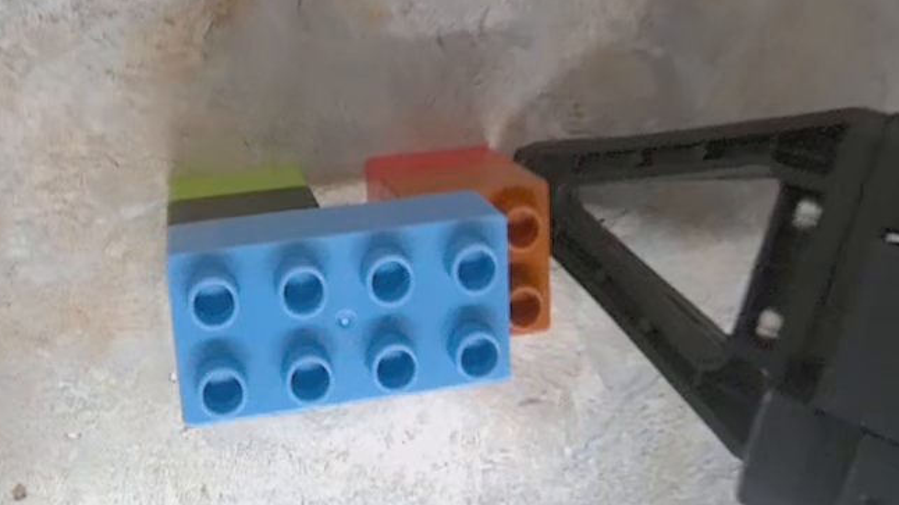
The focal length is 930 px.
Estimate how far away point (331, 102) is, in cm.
22.0
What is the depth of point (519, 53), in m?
0.225
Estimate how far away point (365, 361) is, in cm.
17.4
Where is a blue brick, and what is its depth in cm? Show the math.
Position in the image: (299, 329)
Opposite edges: (174, 326), (507, 284)
Apparent span = √((507 - 174)² + (326 - 284)²) = 336 px
Physical span ≈ 6.1 cm
Distance = focal length × physical span / apparent span = 930 × 6.1 / 336 = 16.9 cm
